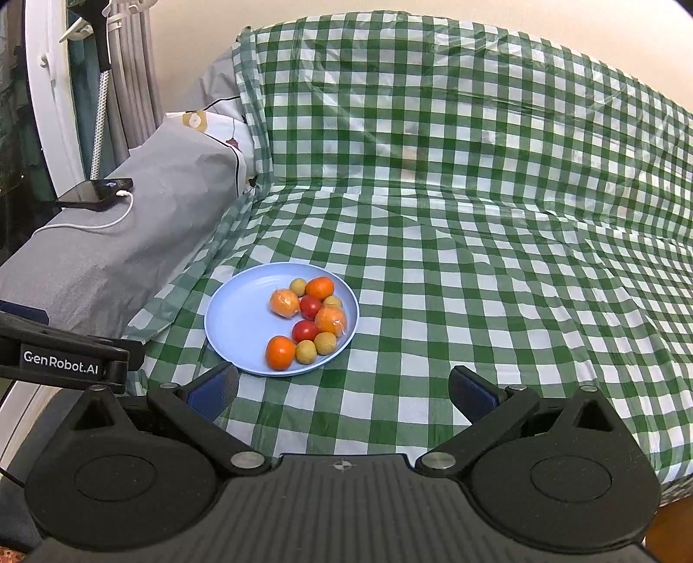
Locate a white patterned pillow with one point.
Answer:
[208, 126]

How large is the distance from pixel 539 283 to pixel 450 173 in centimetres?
34.9

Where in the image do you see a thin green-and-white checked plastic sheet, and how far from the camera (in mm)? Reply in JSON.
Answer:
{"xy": [477, 217], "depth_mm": 628}

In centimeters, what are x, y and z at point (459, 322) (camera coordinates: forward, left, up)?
(42.4, -15.9, -4.4)

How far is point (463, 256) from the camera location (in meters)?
0.529

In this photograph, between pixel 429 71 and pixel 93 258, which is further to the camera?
pixel 429 71

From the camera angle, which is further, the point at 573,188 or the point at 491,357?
the point at 573,188

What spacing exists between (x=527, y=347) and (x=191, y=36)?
121.6cm

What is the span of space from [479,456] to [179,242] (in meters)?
0.532

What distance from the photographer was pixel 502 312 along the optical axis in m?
0.437

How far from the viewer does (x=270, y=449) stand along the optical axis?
296 millimetres

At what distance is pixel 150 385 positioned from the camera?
326mm

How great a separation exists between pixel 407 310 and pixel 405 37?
599 millimetres

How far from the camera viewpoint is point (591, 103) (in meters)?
0.517

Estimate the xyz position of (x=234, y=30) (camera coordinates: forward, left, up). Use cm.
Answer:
(70.7, 32.8, 78.7)

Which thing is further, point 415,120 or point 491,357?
point 415,120

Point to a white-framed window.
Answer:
(39,87)

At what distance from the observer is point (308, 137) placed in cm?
69.2

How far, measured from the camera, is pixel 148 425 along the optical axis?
74 mm

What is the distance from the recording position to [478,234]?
1.926ft
